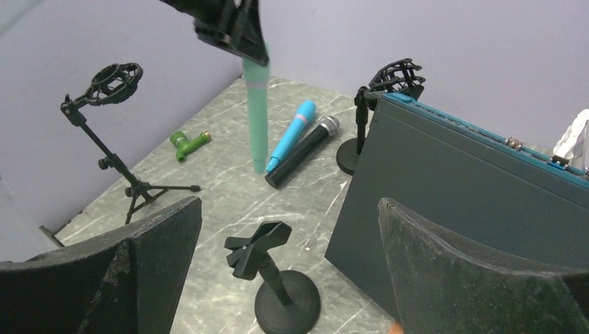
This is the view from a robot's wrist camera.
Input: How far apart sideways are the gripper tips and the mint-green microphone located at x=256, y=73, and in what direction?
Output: Probably 2.4 inches to the left.
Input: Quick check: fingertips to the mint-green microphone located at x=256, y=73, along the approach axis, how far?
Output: 12.8 inches along the approach axis.
